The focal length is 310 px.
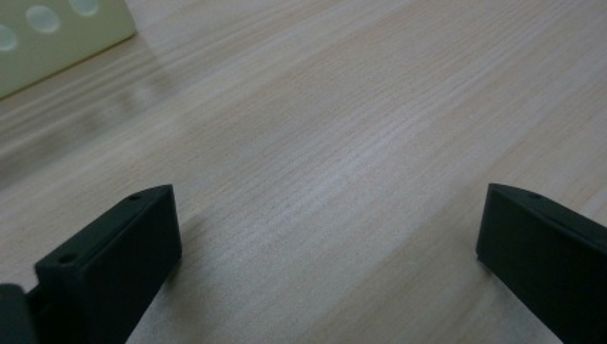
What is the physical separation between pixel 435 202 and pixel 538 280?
42 millimetres

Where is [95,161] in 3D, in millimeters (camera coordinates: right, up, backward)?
(-78, 4, -115)

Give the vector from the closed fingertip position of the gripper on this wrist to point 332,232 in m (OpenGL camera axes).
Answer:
(0.000, -0.013, 0.011)

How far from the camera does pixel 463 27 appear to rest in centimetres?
15.1

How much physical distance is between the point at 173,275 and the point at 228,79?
0.082 meters

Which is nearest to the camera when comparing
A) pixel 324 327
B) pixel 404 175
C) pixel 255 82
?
pixel 324 327

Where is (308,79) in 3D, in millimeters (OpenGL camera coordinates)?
(2, 40, -135)

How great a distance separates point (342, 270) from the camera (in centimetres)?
9.7

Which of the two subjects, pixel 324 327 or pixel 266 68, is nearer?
pixel 324 327

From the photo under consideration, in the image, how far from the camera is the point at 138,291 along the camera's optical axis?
67 mm

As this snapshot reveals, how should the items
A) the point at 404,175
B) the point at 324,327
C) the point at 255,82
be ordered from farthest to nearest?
the point at 255,82
the point at 404,175
the point at 324,327

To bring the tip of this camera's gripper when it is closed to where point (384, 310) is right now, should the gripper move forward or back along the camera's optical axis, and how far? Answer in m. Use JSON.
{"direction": "back", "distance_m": 0.022}

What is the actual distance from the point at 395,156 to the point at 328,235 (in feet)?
0.132

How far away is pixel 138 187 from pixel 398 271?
0.306ft

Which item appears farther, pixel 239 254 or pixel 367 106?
pixel 367 106

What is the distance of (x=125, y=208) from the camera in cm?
7.0

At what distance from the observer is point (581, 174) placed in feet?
0.373

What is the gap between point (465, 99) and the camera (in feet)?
0.426

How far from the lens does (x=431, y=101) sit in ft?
0.424

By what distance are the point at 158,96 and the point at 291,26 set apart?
0.071 m

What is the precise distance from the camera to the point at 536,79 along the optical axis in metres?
0.135

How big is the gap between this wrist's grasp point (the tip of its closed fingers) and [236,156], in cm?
3.7

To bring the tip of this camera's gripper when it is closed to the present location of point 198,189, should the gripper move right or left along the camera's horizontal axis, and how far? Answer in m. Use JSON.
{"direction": "left", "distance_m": 0.047}

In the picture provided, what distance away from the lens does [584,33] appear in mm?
149

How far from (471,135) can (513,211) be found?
55mm

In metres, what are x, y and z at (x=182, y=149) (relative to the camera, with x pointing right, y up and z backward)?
(-0.046, 0.009, -0.118)

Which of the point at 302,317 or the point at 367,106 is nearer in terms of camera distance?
the point at 302,317
